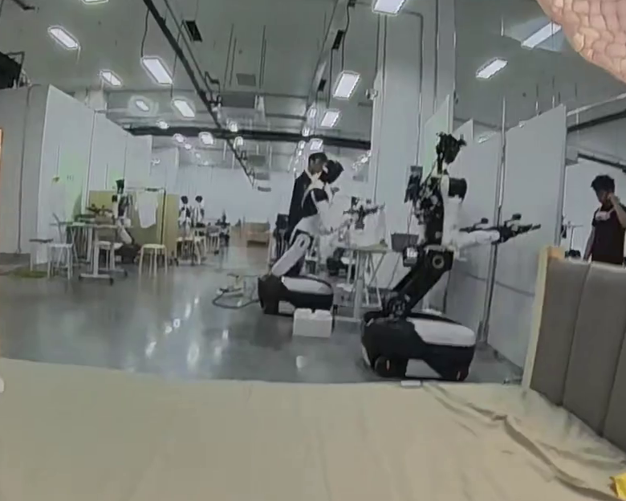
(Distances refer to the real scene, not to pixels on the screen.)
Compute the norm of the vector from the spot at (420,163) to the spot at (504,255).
292 cm
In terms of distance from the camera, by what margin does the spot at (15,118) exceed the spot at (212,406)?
515 cm
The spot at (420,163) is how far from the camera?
595 cm
